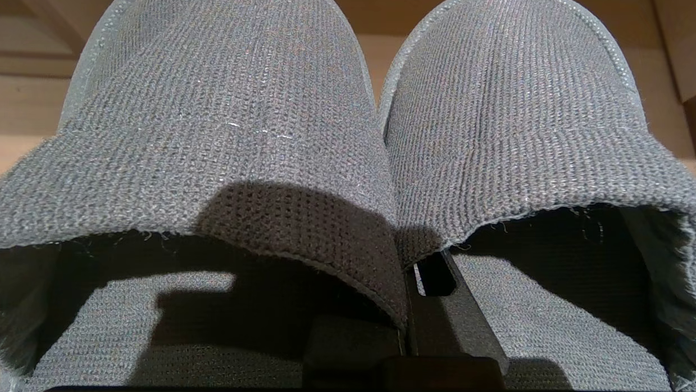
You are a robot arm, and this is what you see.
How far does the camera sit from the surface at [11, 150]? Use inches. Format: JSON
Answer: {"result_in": 25.9}
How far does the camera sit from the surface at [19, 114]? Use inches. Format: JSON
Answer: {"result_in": 26.7}
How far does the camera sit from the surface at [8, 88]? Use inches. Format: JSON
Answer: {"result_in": 27.1}
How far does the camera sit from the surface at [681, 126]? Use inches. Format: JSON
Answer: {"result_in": 27.9}
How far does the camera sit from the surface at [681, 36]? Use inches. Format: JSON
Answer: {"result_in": 28.2}
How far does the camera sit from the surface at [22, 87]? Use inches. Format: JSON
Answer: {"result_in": 27.2}
